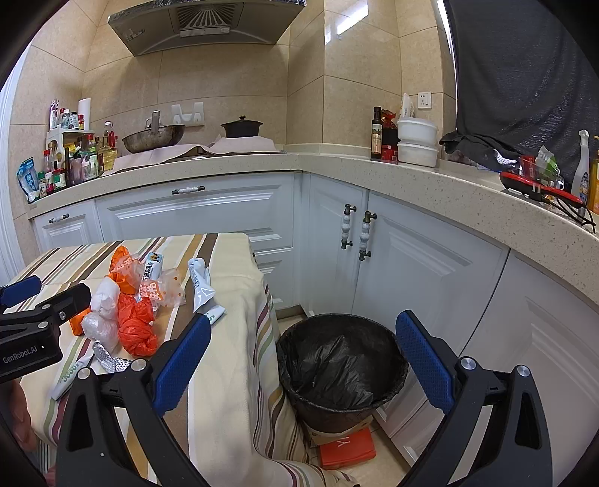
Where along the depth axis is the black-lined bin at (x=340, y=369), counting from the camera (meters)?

Around 0.478 m

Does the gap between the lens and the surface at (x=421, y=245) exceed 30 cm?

Yes

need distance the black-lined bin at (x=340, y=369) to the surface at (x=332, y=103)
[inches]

Around 37.6 in

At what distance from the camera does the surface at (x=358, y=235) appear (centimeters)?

Around 55.8 cm

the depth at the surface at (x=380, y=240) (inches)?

Around 19.2 in

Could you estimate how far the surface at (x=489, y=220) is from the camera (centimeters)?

Around 21.6 cm

